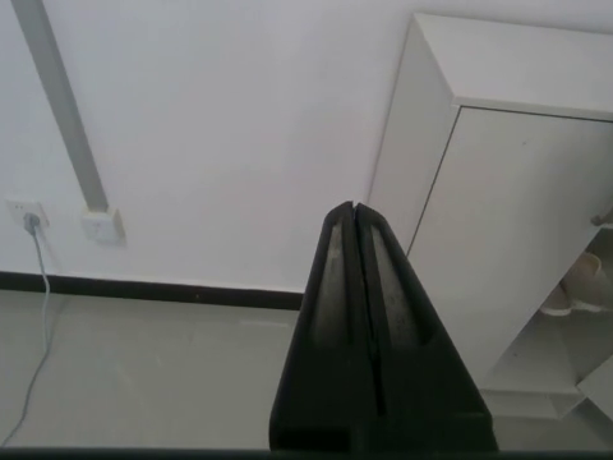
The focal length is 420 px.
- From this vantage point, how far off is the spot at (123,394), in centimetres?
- 107.6 cm
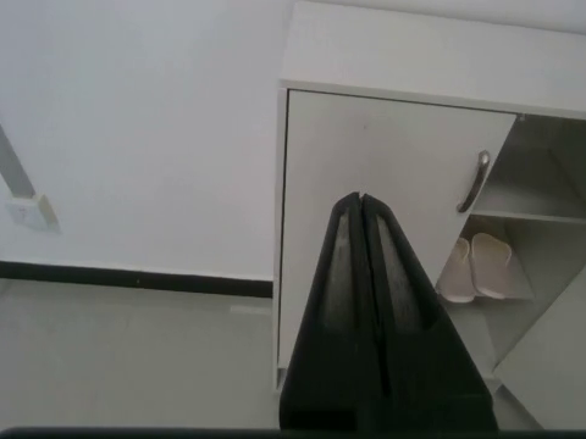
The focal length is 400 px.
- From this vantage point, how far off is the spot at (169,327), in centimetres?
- 118.3 cm
